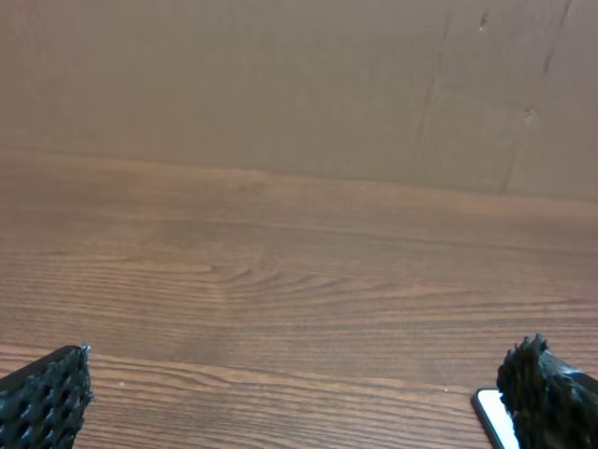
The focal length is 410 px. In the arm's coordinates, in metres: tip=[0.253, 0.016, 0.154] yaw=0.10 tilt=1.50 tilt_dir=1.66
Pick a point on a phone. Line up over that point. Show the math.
Phone: pixel (487, 404)
Going straight down, the gripper lands: below the image
Offset right in the image ≈ 0.156 m
Offset up in the image ≈ 0.114 m
Image right, in the arm's axes = (cos(yaw), sin(yaw)) = (cos(0.10), sin(0.10)) = (0.995, 0.100)
Image up, in the arm's axes = (-sin(yaw), cos(yaw)) = (-0.100, 0.995)
Move = offset right × image right + offset up × image up = 0.156 × (0.995, 0.100) + 0.114 × (-0.100, 0.995) = (0.144, 0.129) m
New position = tip + move = (0.253, 0.016) + (0.144, 0.129) = (0.397, 0.145) m
Distance to move = √(0.144² + 0.129²) = 0.193 m
Lined up to begin with (within 0.02 m)? 0.193 ≥ 0.02, so no
